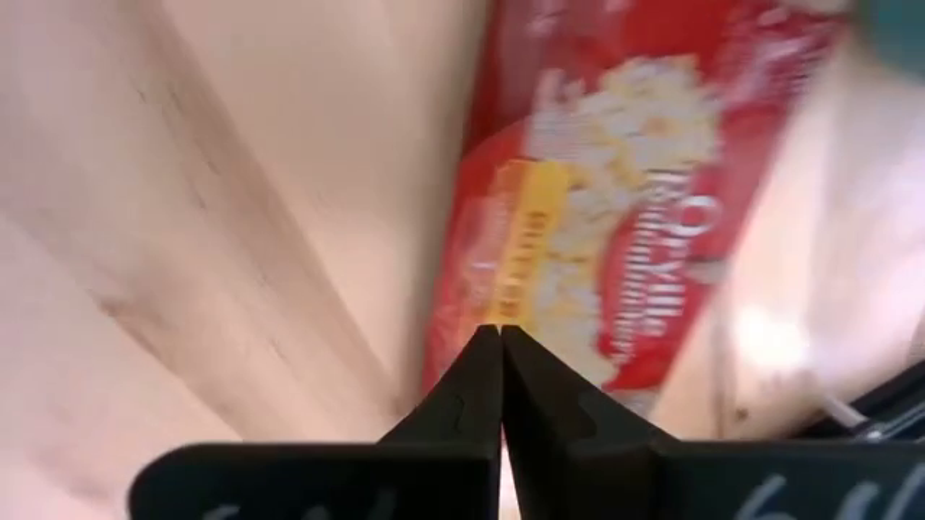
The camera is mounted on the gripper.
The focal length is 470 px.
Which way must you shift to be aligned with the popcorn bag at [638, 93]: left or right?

I'd say right.

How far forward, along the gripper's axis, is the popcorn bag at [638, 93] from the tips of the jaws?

Close to 0.9 inches.

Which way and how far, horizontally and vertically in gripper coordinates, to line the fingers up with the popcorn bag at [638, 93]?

Go 1.3 inches to the right and 2.1 inches up.

